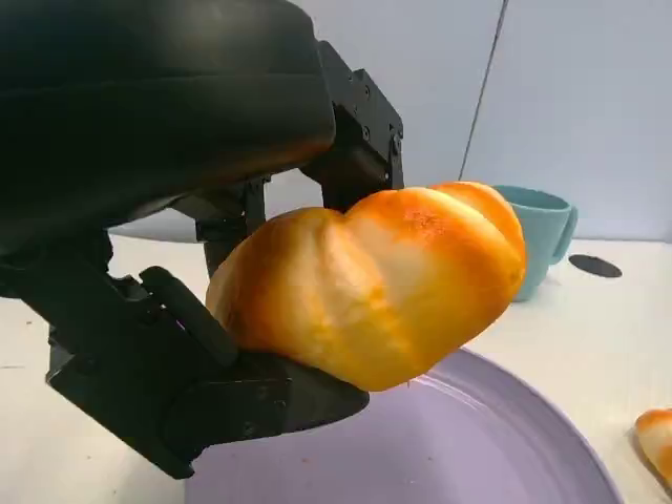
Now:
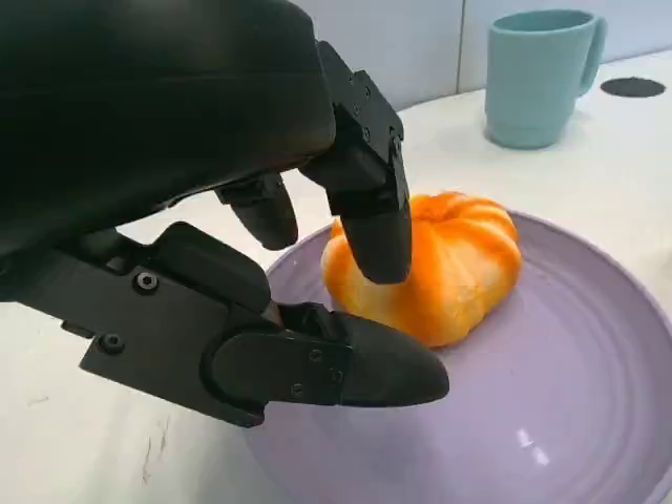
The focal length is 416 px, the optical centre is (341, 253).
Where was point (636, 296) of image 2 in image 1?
[591, 465]
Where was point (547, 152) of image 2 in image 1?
[520, 307]
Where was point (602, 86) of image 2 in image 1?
[570, 259]
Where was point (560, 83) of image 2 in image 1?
[537, 251]
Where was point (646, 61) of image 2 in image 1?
[607, 246]
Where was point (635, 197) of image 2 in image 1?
[594, 367]
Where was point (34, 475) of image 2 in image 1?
out of view
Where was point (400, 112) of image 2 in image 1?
hidden
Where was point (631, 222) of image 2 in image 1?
[589, 389]
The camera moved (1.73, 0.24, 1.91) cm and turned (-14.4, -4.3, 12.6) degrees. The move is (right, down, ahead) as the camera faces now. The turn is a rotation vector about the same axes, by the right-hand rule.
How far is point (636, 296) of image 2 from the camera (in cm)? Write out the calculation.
In image 1: (591, 465)
Lens distortion: small
With the camera's turn undone = (591, 465) rotated by (14.4, 4.3, -12.6) degrees = (643, 295)
Parallax in x = 643 - 636 = 7 px, too small to triangulate
Depth ≈ 21.4 cm
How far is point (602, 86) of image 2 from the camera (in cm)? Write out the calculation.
In image 1: (570, 259)
Lens distortion: small
With the camera's turn undone = (570, 259) rotated by (14.4, 4.3, -12.6) degrees = (607, 92)
Parallax in y = 92 - 86 = 6 px, too small to triangulate
Depth ≈ 49.9 cm
